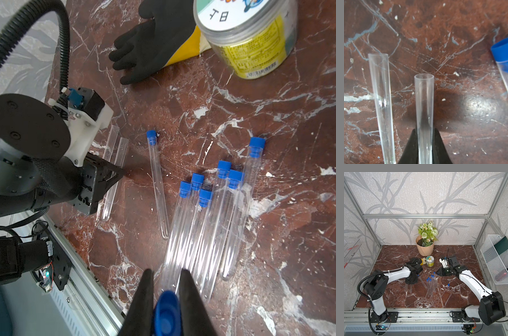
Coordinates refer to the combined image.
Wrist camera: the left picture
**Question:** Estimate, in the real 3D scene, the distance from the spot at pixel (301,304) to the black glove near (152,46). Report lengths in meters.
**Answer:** 0.367 meters

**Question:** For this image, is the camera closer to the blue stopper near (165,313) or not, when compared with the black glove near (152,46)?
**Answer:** yes

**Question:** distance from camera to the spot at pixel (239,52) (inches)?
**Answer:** 7.4 inches

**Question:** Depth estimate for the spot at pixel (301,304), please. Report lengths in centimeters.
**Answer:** 18.9 centimeters

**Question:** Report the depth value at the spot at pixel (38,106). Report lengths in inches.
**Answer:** 6.3 inches

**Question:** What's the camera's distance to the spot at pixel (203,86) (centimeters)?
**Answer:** 27.0 centimeters

